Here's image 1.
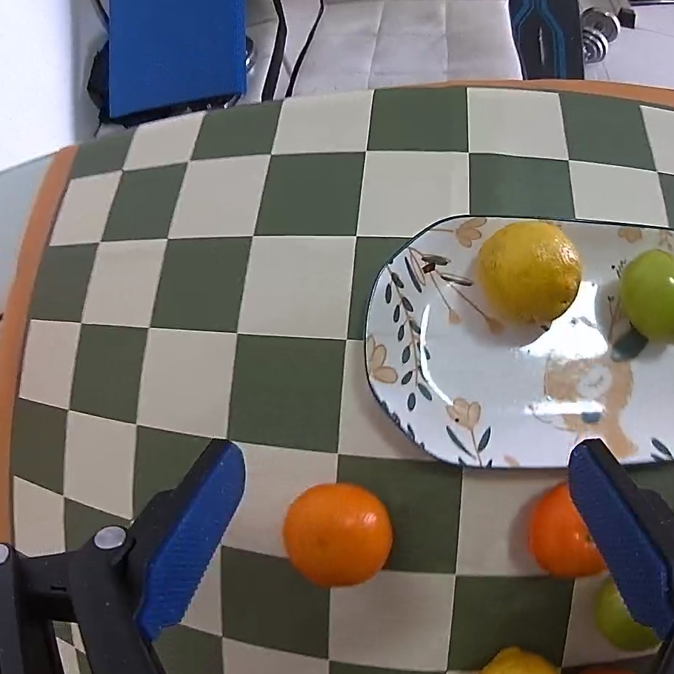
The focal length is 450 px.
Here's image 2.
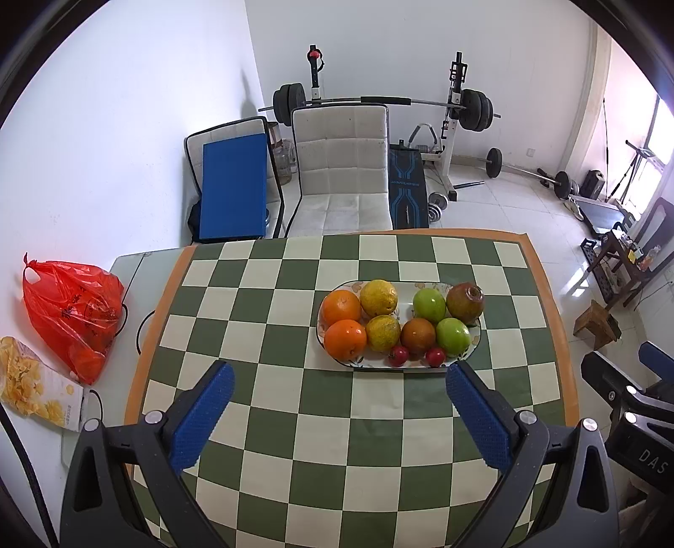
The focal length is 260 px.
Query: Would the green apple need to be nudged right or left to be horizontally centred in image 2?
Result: Left
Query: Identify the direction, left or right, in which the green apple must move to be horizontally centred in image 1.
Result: Left
